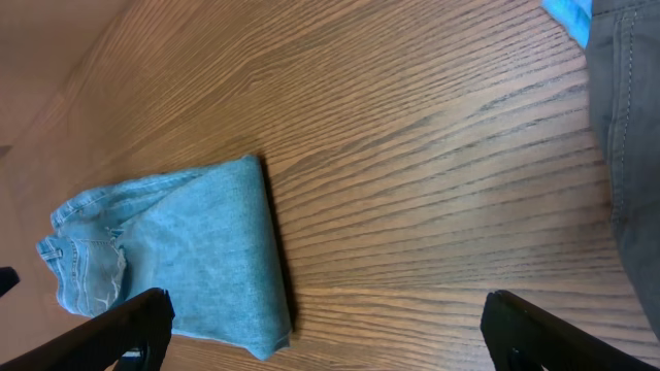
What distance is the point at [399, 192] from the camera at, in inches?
The depth is 9.7 inches.

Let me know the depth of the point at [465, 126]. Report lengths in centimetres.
21.4 centimetres from the camera.

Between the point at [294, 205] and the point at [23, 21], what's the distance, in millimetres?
My estimate is 464 millimetres.

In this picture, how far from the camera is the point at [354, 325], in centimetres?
Maybe 29.3 centimetres.

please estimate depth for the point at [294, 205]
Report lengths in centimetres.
31.0 centimetres, roughly.

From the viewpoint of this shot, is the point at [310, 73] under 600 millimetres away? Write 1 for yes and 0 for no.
1

